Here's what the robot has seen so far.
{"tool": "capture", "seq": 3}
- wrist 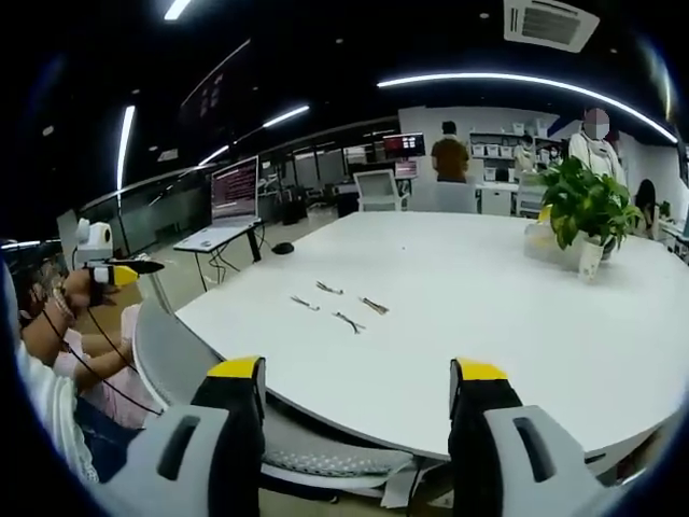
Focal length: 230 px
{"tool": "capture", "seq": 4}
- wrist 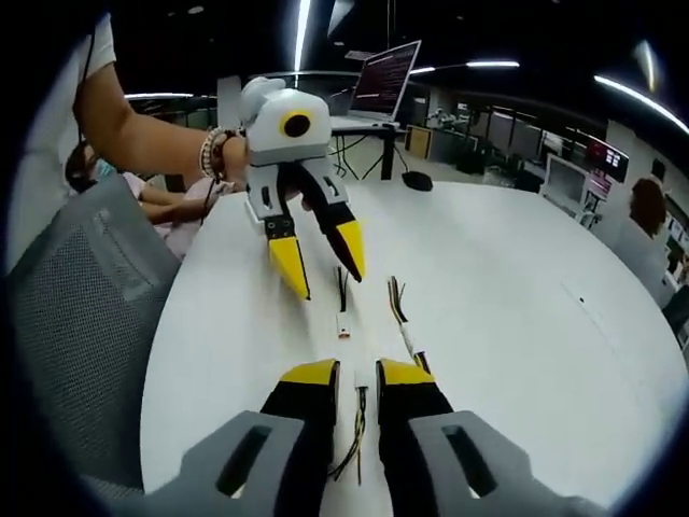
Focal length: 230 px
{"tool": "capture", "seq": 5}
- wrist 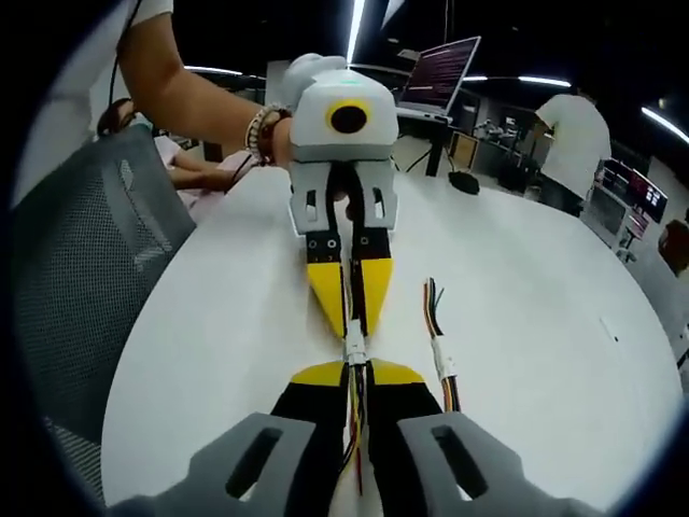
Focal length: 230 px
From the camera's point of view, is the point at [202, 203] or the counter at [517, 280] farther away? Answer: the point at [202, 203]
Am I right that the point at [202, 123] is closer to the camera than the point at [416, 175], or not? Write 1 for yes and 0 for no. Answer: 1
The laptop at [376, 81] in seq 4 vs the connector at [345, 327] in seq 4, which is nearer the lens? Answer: the connector
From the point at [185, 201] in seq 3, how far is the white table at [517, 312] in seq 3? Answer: 21.5 ft
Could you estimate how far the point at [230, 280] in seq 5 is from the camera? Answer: 0.6 ft
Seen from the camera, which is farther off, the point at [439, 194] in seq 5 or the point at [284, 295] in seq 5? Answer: the point at [439, 194] in seq 5
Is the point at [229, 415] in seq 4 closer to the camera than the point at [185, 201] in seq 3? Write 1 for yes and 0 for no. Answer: 1
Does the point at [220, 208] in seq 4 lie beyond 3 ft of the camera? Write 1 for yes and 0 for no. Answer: 0
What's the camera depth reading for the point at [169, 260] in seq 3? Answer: 11.8 ft
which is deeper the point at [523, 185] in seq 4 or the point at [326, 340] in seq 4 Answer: the point at [523, 185] in seq 4
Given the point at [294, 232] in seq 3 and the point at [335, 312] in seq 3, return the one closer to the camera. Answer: the point at [335, 312] in seq 3
